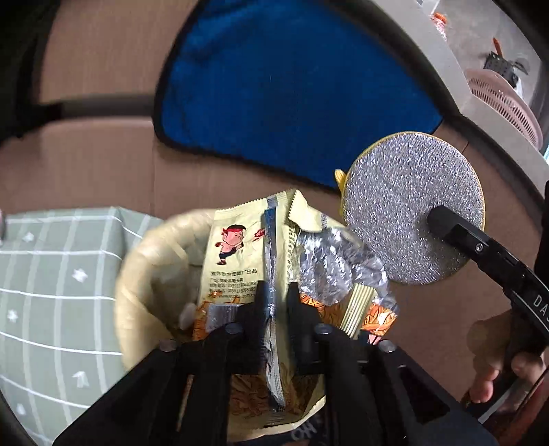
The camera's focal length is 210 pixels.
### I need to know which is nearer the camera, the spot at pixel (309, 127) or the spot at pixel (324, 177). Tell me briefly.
The spot at pixel (309, 127) is nearer.

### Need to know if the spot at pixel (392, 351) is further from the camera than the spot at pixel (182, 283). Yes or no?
No

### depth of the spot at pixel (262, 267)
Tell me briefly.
That's 123mm.

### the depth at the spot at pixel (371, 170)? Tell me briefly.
Around 128mm.

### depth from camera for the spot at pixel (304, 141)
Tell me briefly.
About 216mm.

